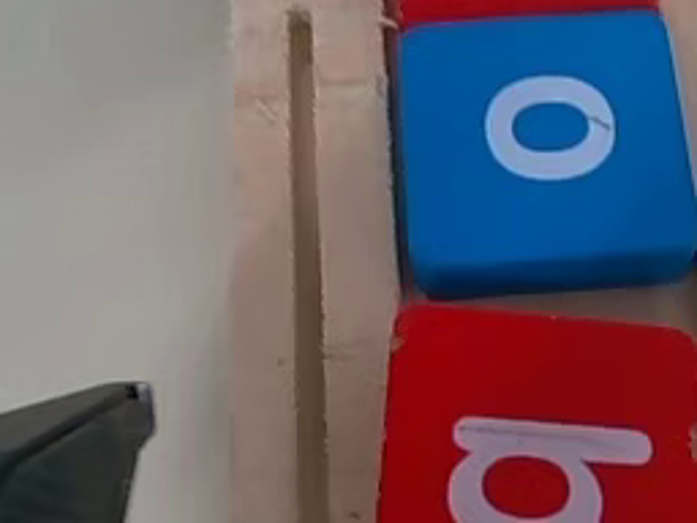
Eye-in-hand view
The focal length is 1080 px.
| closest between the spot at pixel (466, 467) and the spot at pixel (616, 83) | The spot at pixel (466, 467). |
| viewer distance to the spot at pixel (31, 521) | 3.0 inches. |
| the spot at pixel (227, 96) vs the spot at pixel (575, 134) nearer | The spot at pixel (575, 134). |
